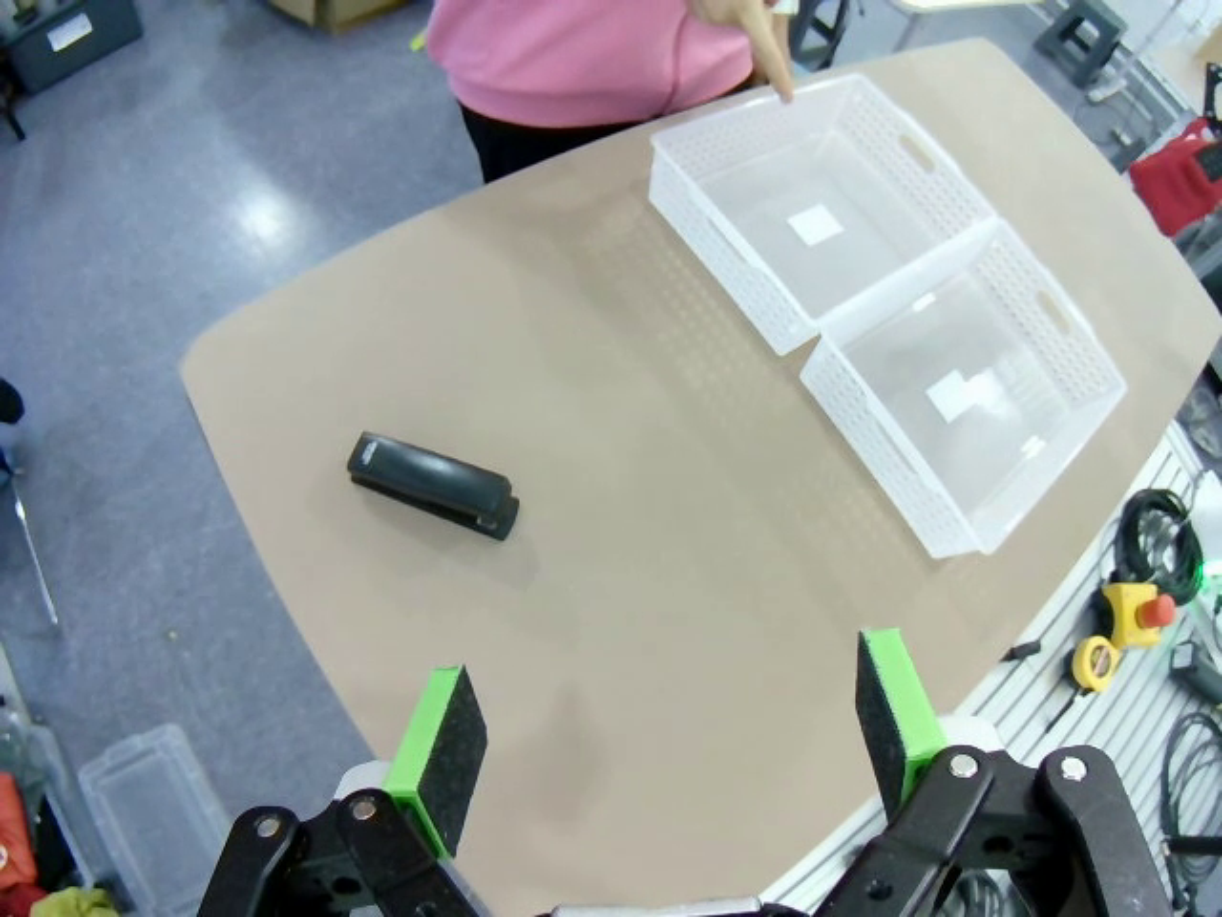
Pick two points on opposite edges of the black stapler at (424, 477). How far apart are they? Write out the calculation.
True span ≈ 11.9 cm
Edges: (354, 450), (516, 514)
Span in pixels = √((516 − 354)² + (514 − 450)²) = 174 px
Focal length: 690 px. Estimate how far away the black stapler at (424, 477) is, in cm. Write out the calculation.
Depth = focal length × true span / span in pixels = 690 × 11.9 / 174 = 47.2 cm
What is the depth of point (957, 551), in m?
0.494
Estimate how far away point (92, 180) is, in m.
1.529
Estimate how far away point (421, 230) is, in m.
0.553
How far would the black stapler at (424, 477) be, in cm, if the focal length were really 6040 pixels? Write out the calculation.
Depth = focal length × true span / span in pixels = 6040 × 11.9 / 174 = 413.1 cm
